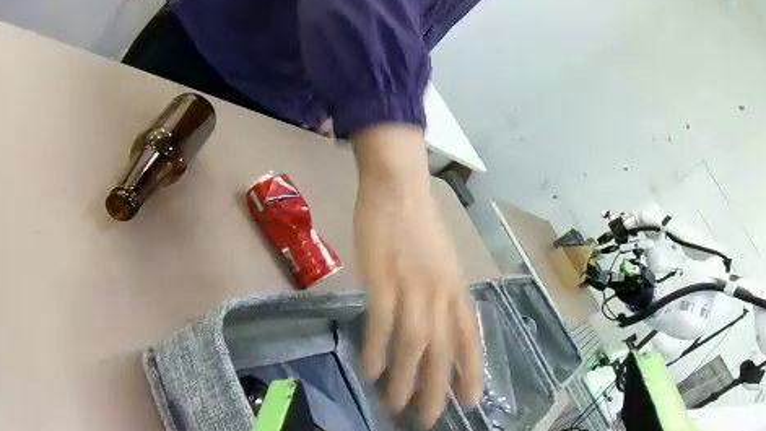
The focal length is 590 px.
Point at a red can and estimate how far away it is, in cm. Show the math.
Location: (293, 230)
Edge pixels: (260, 178), (323, 279)
Size in pixels = √((323 − 260)² + (279 − 178)²) = 119 px
Real size ≈ 12.7 cm
Depth = focal length × real size / size in pixels = 590 × 12.7 / 119 = 63.0 cm
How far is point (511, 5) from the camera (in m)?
3.390
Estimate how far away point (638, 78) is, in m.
3.881
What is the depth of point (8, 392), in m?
0.291
